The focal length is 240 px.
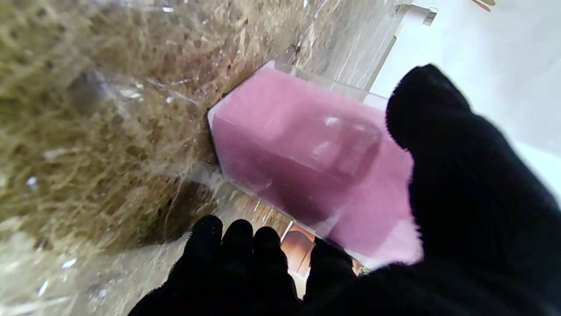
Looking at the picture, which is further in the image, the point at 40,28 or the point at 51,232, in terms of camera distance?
the point at 51,232

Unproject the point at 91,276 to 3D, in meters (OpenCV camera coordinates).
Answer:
(-0.075, 0.049, 0.098)

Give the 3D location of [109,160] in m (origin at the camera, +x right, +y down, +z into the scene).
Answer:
(-0.056, 0.001, 0.082)

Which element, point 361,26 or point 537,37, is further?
point 537,37

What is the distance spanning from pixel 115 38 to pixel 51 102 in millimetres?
24

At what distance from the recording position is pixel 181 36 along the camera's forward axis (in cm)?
8.6

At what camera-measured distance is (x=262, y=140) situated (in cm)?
10.1

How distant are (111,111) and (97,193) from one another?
1.19 inches

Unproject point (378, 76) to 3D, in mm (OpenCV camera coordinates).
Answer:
(270, -205, 609)

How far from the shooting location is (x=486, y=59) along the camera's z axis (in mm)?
555

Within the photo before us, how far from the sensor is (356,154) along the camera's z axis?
8.9cm

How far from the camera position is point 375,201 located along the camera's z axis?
82 millimetres

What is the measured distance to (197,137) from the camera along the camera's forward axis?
0.12 metres

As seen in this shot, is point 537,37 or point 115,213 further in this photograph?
point 537,37

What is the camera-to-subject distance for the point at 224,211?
18.1cm

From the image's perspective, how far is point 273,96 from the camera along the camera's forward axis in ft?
0.37

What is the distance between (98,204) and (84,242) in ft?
0.05

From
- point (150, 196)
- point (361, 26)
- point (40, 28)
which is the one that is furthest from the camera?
point (361, 26)

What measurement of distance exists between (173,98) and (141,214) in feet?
0.18

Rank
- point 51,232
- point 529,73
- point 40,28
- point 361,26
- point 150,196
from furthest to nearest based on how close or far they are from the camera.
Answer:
point 529,73, point 361,26, point 150,196, point 51,232, point 40,28

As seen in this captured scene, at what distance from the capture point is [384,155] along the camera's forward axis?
0.284ft

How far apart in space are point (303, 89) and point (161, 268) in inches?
5.17

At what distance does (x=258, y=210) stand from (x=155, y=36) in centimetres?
20.0
